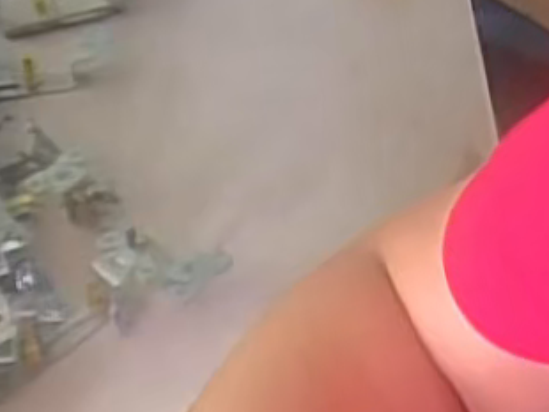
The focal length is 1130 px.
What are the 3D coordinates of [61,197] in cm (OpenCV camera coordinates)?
(-10.1, -0.4, 53.7)

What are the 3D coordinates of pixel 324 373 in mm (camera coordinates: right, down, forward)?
(16, 55, 370)

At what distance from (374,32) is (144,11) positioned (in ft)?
0.439

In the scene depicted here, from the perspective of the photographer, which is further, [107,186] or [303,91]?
[303,91]

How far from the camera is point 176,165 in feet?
1.886

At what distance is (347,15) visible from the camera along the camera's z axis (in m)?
0.664

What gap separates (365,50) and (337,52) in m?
0.016

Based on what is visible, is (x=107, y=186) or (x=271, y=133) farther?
(x=271, y=133)

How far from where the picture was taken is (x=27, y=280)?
49.0cm

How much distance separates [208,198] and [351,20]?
16.6 cm

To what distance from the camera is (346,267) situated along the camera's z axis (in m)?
0.416

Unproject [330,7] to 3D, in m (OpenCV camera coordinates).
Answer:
(0.033, -0.118, 0.669)

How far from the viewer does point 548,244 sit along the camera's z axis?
13.53 inches

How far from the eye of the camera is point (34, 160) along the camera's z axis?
0.555m

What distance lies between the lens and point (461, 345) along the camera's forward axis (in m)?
0.384

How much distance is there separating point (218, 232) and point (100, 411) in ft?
0.356

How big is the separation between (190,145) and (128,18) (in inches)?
4.08

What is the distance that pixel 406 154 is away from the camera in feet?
1.940

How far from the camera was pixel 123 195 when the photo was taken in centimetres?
54.8

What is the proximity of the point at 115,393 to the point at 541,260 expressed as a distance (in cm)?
21.3
